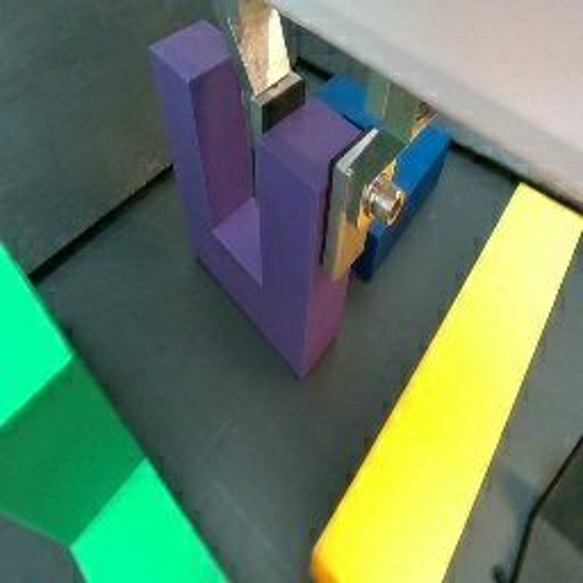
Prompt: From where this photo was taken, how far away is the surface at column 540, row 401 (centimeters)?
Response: Approximately 18.6 cm.

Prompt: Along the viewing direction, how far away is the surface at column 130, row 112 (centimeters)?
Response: Approximately 25.3 cm.

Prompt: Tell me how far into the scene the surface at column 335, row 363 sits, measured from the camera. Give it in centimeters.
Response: Approximately 19.8 cm.

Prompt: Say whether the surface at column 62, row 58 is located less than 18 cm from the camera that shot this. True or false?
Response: False.

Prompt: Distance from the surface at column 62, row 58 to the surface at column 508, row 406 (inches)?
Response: Approximately 11.4 in.

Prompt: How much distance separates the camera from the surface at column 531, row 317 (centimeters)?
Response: Approximately 16.7 cm.

